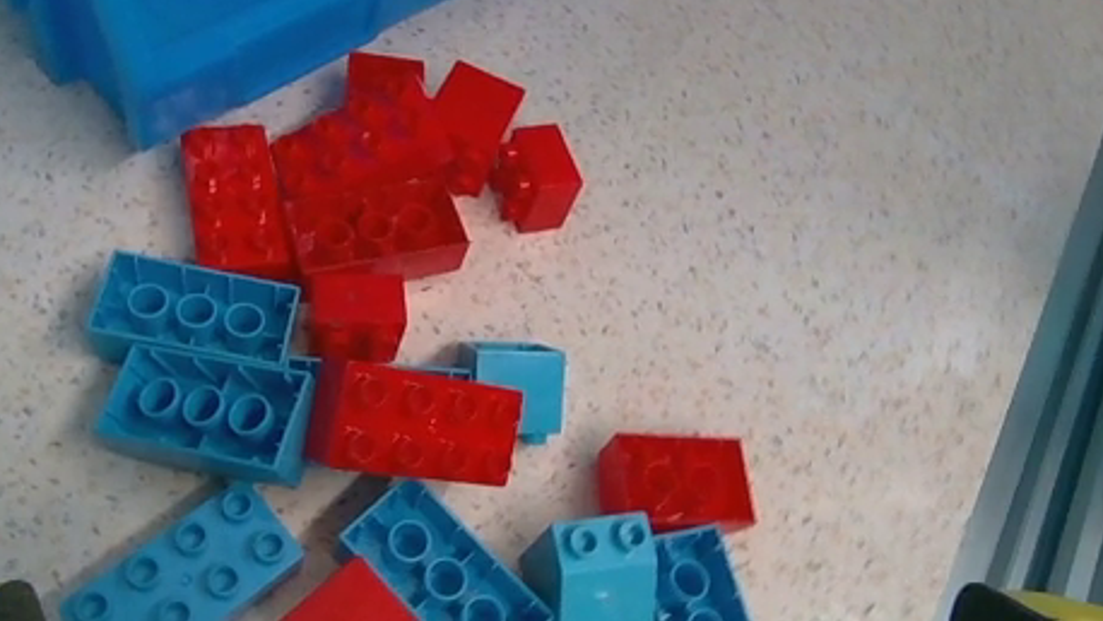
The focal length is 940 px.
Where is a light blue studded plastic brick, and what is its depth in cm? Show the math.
Location: (155, 304)
Edges: (94, 302), (288, 339)
Apparent size = √((288 - 94)² + (339 - 302)²) = 197 px
Actual size ≈ 6.4 cm
Distance from the camera = focal length × actual size / apparent size = 940 × 6.4 / 197 = 30.5 cm
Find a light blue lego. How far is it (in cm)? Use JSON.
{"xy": [588, 569], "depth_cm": 28.0}
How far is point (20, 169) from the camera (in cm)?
34.9
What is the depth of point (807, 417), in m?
0.372
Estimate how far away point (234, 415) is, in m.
0.283
